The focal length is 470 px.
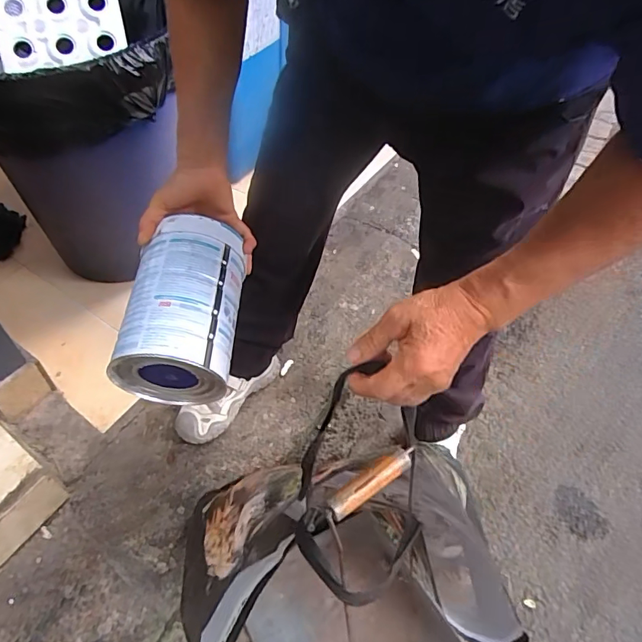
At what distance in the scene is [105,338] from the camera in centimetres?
104.4

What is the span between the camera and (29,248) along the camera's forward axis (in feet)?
3.769

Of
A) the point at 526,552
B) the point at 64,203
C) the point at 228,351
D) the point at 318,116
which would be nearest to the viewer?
the point at 228,351

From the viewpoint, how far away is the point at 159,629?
0.775 meters

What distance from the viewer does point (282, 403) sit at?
0.979 m

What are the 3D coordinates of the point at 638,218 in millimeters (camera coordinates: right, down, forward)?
(217, -73, 350)

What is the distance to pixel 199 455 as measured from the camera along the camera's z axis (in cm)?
88.9

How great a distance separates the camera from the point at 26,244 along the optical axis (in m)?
1.175

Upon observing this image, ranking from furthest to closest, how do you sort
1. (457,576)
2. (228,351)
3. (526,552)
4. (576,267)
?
(526,552), (457,576), (228,351), (576,267)

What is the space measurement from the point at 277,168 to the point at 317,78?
128 millimetres

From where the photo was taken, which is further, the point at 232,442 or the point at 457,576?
the point at 232,442

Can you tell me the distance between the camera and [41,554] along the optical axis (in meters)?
0.779

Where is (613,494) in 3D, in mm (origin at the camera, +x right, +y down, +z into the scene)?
(519, 308, 944)

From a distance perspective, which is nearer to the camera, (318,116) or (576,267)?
(576,267)

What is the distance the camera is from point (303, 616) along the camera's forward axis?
80.5 cm

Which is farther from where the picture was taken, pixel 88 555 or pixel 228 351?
pixel 88 555

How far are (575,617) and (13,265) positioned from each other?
55.83 inches

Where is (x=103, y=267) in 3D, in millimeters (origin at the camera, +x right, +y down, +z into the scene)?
(-546, -136, 1119)

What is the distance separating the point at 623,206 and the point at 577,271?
54 mm

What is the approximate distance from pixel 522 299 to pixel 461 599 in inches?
19.15

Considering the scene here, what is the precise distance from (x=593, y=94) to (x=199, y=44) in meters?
0.380

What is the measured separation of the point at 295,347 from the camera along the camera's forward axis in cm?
104.8

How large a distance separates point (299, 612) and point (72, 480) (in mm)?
462
